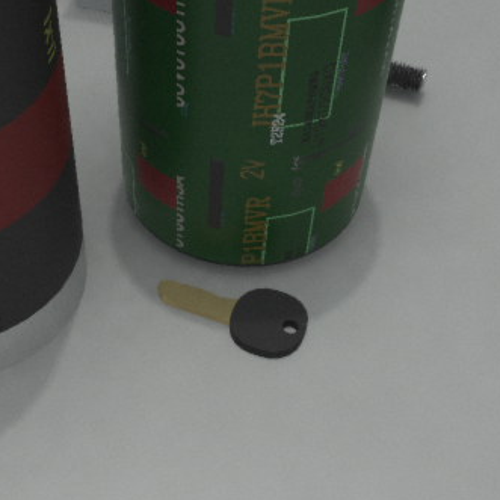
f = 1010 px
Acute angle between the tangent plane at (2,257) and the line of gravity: 0°
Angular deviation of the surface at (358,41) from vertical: 0°
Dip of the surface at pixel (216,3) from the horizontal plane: 90°
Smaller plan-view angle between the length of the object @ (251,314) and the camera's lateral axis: 20°
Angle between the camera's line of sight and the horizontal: 50°
